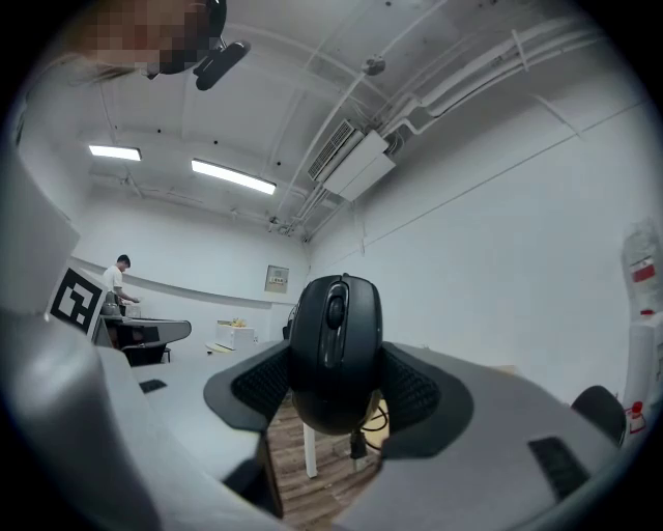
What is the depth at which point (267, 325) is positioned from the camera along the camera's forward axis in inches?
108.08

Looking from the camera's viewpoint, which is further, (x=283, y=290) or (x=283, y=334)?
(x=283, y=290)

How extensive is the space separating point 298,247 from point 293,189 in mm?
1404

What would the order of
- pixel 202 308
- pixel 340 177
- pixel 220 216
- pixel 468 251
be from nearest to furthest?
pixel 468 251 < pixel 340 177 < pixel 202 308 < pixel 220 216

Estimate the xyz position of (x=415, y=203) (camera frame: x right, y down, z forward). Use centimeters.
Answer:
(86.4, -66.0, 150.3)

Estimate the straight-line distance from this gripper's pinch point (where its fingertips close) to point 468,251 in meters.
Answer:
1.40

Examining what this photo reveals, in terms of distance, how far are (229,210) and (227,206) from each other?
0.15 metres

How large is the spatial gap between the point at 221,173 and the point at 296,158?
108.2 centimetres

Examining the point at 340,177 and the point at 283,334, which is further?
the point at 283,334

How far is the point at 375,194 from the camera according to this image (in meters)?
2.09

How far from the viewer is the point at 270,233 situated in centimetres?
318.2

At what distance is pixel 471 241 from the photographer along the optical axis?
99.3 cm

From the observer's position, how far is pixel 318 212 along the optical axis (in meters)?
2.86

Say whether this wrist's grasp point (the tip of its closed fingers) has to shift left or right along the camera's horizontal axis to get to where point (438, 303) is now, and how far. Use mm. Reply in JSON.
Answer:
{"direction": "right", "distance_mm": 865}

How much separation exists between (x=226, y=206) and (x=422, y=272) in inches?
129.02

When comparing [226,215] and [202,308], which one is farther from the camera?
[226,215]

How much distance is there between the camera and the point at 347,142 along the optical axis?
142.7cm

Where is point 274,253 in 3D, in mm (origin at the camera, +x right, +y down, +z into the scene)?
(-1267, -248, 3120)

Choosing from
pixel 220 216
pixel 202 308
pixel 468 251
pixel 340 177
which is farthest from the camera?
pixel 220 216

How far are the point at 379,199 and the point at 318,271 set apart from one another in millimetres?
1725

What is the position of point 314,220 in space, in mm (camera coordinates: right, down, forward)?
(-413, -905, 3053)

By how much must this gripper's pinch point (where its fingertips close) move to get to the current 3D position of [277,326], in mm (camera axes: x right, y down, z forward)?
(-1108, 1116, 2698)

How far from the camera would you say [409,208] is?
5.135 feet

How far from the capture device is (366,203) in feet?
7.31

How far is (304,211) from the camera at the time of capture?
2.74 meters

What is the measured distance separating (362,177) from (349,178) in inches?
6.18

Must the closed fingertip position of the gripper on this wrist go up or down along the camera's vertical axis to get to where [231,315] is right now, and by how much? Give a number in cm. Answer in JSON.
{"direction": "down", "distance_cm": 85.1}
